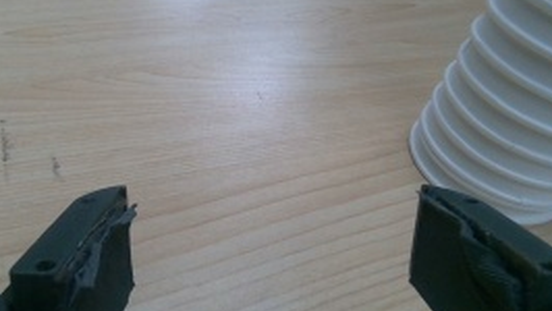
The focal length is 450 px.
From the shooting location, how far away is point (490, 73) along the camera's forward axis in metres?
0.21

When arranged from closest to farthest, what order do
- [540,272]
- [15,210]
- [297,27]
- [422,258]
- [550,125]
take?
[540,272] → [422,258] → [15,210] → [550,125] → [297,27]

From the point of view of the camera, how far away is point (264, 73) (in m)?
0.29

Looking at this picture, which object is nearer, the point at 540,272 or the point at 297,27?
the point at 540,272

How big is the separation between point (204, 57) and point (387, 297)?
0.600ft

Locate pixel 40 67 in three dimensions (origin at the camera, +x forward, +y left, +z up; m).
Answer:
(0.246, 0.134, 0.050)

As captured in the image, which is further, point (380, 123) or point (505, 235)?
point (380, 123)

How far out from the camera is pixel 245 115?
0.26 m

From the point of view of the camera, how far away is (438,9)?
0.42 meters

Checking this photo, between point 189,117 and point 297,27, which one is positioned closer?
point 189,117

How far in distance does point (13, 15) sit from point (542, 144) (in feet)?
0.99

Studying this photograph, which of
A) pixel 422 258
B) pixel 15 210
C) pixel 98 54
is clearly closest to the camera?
pixel 422 258

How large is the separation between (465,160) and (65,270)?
8.14 inches

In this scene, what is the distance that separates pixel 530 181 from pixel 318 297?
11.4 centimetres

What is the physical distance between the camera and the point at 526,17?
195mm

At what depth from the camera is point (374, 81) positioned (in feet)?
1.02

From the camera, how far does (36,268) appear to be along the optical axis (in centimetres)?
6.4

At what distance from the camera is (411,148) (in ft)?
0.86

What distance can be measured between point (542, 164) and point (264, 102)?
141 mm

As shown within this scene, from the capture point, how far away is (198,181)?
213mm

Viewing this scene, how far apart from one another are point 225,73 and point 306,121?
60mm

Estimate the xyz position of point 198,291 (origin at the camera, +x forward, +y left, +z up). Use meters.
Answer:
(0.172, 0.031, -0.053)

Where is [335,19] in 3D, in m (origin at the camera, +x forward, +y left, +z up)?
(0.367, -0.045, 0.105)
